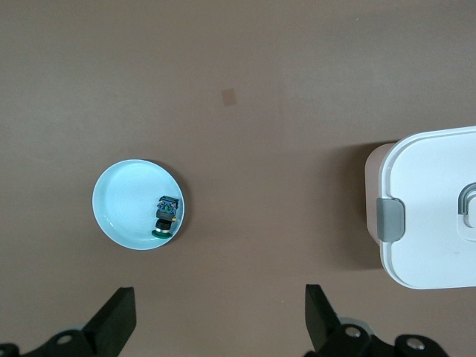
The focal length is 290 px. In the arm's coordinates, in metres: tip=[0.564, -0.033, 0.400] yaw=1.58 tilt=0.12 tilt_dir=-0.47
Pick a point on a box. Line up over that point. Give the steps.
Box: pixel (431, 207)
Spot straight below the gripper: (246, 173)
Error right in the picture ≈ 0.268 m
Error up in the picture ≈ -0.026 m
Picture right, in the arm's axes = (cos(yaw), sin(yaw)) = (cos(1.58), sin(1.58)) = (-0.009, 1.000)
Picture up, in the arm's axes = (-sin(yaw), cos(yaw)) = (-1.000, -0.009)
Move = error right × picture right + error up × picture up = 0.268 × (-0.009, 1.000) + (-0.026) × (-1.000, -0.009) = (0.024, 0.268) m
New position = tip + move = (0.564, -0.033) + (0.024, 0.268) = (0.588, 0.235) m
Distance to move = √(0.024² + 0.268²) = 0.269 m
Lined up already (within 0.02 m)? 0.269 ≥ 0.02, so no
